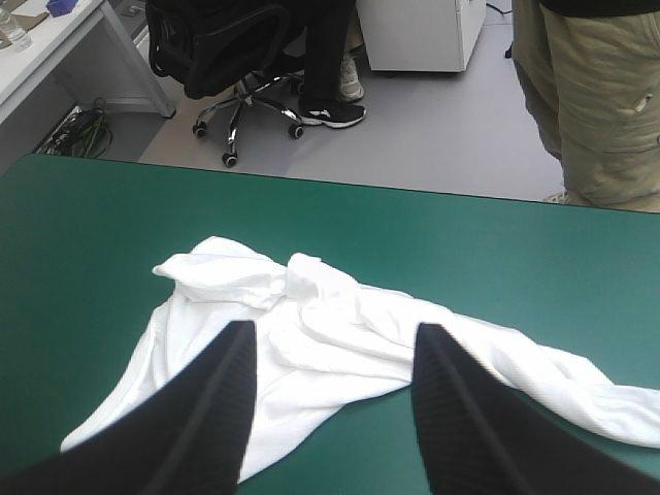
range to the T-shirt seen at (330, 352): 53.5cm
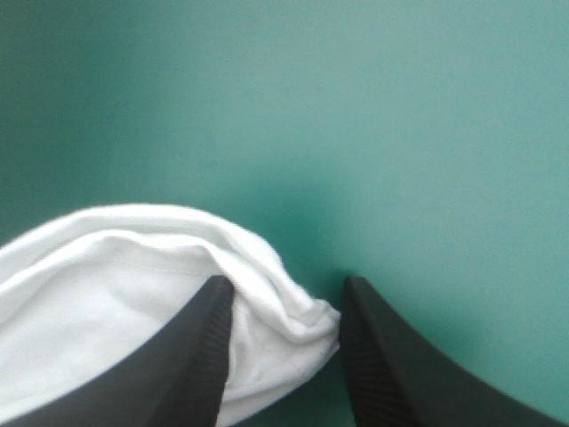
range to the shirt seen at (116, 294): 12.3cm
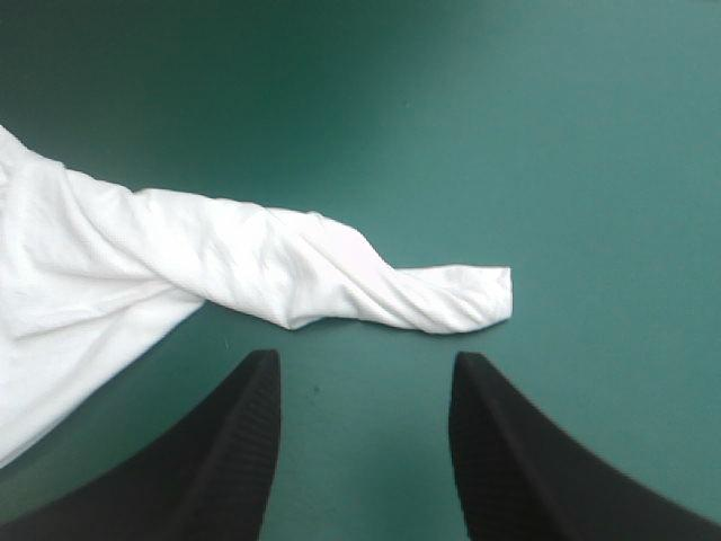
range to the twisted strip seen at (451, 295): 39.0cm
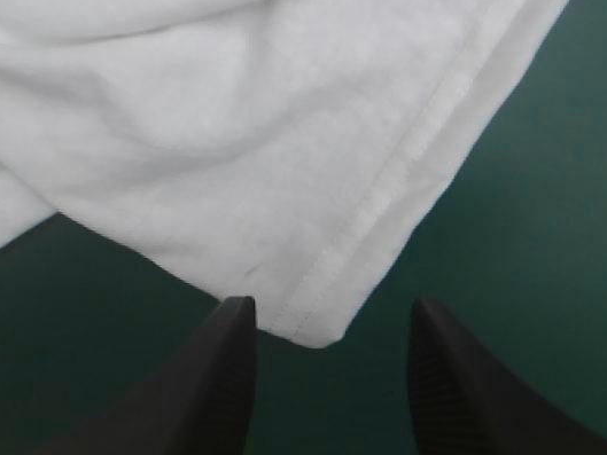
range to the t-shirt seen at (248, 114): 17.6cm
